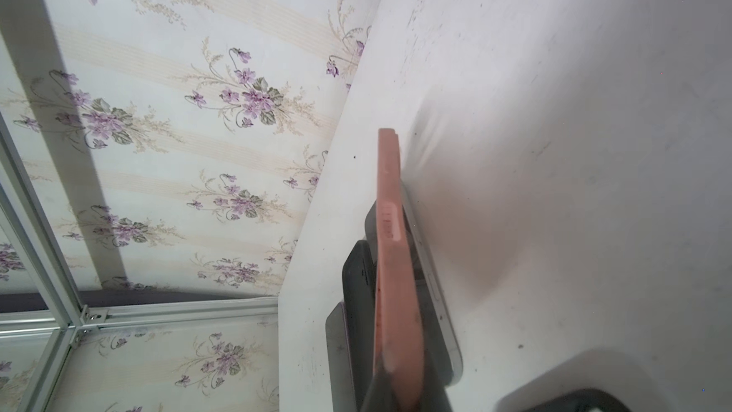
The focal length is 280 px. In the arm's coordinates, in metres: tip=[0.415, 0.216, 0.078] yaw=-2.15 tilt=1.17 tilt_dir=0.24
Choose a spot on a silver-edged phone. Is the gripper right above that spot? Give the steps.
Silver-edged phone: at (434, 311)
Where the gripper would land: (531, 333)
Offset right in the picture ≈ -0.062 m
Offset up in the picture ≈ 0.002 m
Picture right, in the arm's axes = (cos(yaw), sin(yaw)) = (cos(-2.15), sin(-2.15)) = (-0.547, -0.837)
Picture up, in the arm's axes = (-sin(yaw), cos(yaw)) = (0.837, -0.547)
Move = offset right × picture right + offset up × picture up = -0.062 × (-0.547, -0.837) + 0.002 × (0.837, -0.547) = (0.036, 0.051) m
New position = tip + move = (0.415, 0.216) + (0.036, 0.051) = (0.451, 0.267) m
Length of the move = √(0.036² + 0.051²) = 0.062 m
Lined up (within 0.02 m)? 0.062 ≥ 0.02, so no
